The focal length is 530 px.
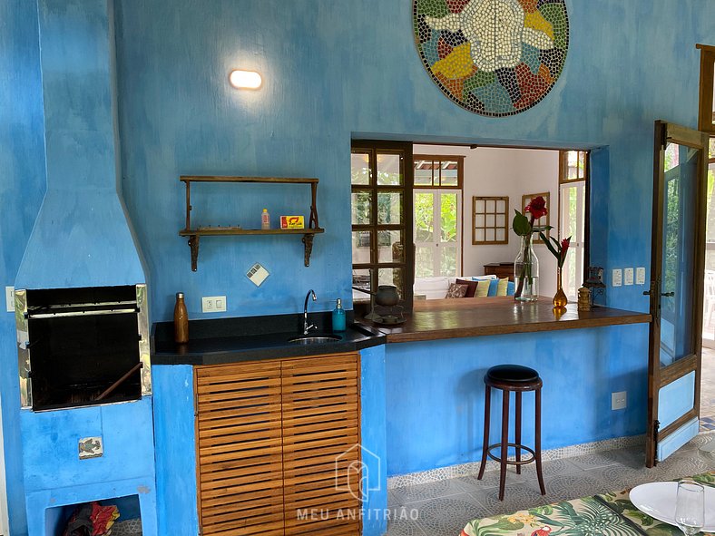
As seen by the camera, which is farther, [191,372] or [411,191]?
[411,191]

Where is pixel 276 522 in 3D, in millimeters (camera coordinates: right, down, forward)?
(-375, 1177, 2453)

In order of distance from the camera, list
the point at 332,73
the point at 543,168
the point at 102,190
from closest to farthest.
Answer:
the point at 102,190 < the point at 332,73 < the point at 543,168

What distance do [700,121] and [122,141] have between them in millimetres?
3792

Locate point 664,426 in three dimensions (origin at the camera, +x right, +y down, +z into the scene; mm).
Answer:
(1979, 1023, 3424)

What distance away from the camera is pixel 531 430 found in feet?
11.2

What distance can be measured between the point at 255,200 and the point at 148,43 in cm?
91

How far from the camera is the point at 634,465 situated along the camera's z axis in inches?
133

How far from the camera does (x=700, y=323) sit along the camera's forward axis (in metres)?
3.79

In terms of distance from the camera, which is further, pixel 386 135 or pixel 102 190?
pixel 386 135

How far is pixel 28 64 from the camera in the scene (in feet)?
8.12

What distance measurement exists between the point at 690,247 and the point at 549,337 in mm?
1283

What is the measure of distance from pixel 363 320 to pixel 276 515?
1122 millimetres

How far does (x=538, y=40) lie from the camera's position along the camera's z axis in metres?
3.26

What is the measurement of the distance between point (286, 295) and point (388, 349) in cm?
68

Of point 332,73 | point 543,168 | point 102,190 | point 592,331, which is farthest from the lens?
point 543,168

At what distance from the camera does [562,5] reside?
3309mm

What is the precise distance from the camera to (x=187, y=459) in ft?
7.68

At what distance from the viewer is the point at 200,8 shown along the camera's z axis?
2.68 metres

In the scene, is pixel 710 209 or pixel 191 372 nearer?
pixel 191 372

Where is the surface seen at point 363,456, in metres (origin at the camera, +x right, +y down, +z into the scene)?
(0.03, 0.92, 2.58)

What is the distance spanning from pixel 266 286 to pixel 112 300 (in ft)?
2.52

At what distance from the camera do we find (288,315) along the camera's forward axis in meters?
2.89
